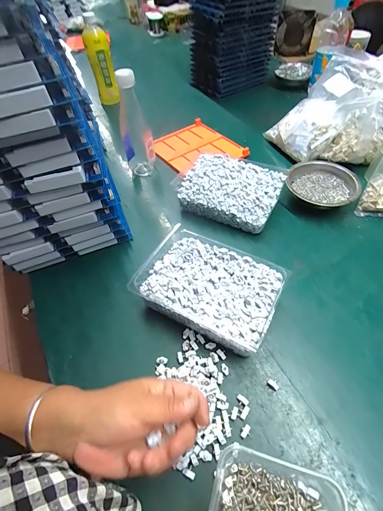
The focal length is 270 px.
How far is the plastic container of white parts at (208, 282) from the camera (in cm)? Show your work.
Opposite edges: (144, 262), (272, 319)
Actual span: about 19.8 cm
Span in the image = sqrt((272 - 144)^2 + (319 - 262)^2) = 140 px
Distance = focal length * actual span / span in the image = 270 * 19.8 / 140 = 38.2 cm
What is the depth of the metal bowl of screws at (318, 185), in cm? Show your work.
Opposite edges: (285, 178), (361, 191)
Actual span: about 14.7 cm
Span in the image = sqrt((361 - 285)^2 + (191 - 178)^2) = 77 px
Distance = focal length * actual span / span in the image = 270 * 14.7 / 77 = 51.5 cm
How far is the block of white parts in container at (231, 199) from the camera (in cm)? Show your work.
Opposite edges: (182, 175), (274, 208)
Actual span: about 18.5 cm
Span in the image = sqrt((274 - 182)^2 + (208 - 175)^2) = 98 px
Distance = focal length * actual span / span in the image = 270 * 18.5 / 98 = 51.0 cm
